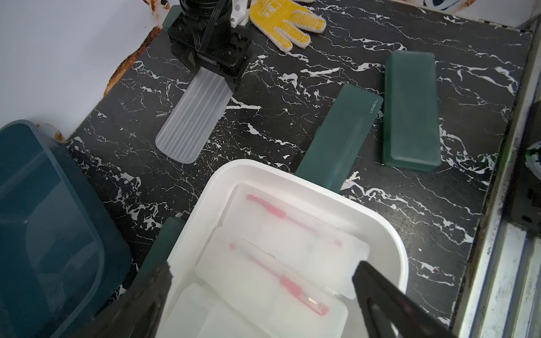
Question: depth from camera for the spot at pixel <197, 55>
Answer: 0.25 m

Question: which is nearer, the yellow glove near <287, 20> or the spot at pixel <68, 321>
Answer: the spot at pixel <68, 321>

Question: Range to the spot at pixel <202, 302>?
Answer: 0.24 m

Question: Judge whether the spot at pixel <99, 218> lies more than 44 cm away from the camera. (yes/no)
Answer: no

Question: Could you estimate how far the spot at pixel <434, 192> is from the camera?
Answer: 0.28 m

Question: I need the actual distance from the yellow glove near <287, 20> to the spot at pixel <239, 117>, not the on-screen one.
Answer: 0.24 m

